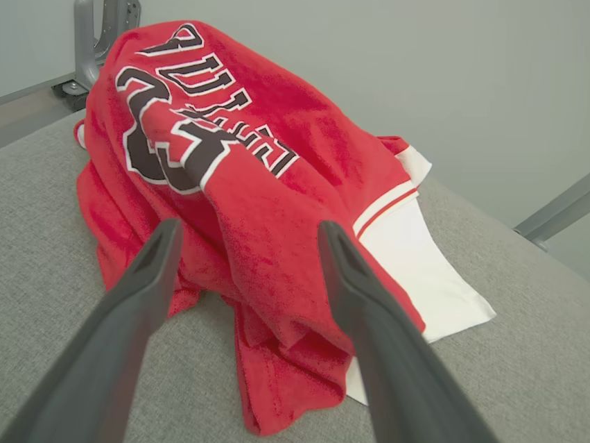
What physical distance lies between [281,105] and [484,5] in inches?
20.02

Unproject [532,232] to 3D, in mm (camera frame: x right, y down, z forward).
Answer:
(483, 21, 771)

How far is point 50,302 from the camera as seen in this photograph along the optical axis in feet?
0.533

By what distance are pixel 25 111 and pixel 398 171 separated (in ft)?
2.537

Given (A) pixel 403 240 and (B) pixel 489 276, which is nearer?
(A) pixel 403 240

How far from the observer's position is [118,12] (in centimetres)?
67.6

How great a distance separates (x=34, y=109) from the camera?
654mm

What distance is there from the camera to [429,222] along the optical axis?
0.356 metres

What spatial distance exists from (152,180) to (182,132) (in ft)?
0.127

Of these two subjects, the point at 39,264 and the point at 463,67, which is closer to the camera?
the point at 39,264

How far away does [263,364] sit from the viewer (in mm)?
181

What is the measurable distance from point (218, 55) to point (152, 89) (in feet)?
0.301

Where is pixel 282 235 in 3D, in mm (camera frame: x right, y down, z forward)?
(-6, 6, 147)

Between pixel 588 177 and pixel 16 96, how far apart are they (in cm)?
109.5

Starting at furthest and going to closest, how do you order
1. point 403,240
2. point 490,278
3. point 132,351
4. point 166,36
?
point 490,278, point 403,240, point 166,36, point 132,351

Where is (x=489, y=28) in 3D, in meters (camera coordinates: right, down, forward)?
(0.311, -0.312, 0.579)

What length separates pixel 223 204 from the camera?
14.0 cm

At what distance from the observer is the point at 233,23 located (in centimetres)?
67.7

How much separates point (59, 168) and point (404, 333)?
241 millimetres

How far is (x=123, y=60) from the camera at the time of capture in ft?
0.610

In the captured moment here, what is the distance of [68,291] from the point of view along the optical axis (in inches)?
6.65

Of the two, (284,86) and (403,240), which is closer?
(284,86)

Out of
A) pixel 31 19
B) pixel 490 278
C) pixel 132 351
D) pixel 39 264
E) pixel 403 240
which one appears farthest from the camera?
pixel 31 19
